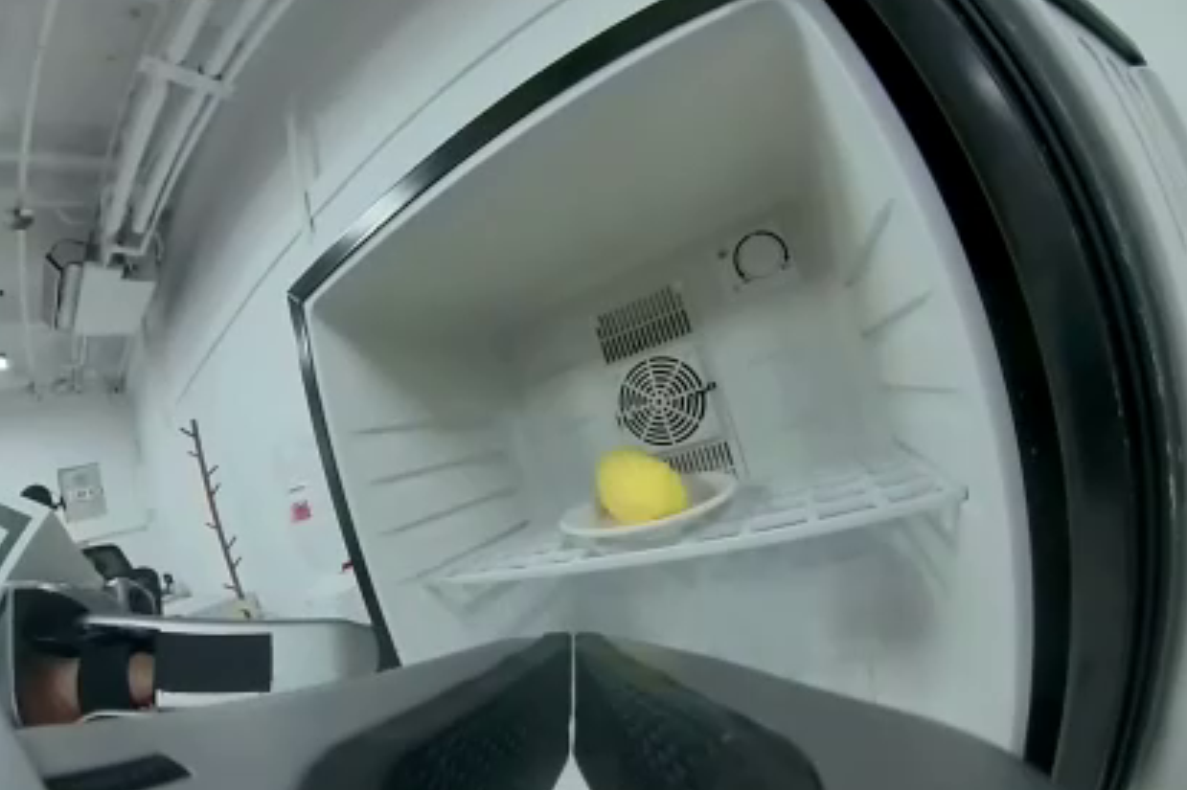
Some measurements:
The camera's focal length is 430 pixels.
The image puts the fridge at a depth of 32 centimetres.
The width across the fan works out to 8 centimetres.
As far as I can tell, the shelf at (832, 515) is 19 centimetres from the camera.
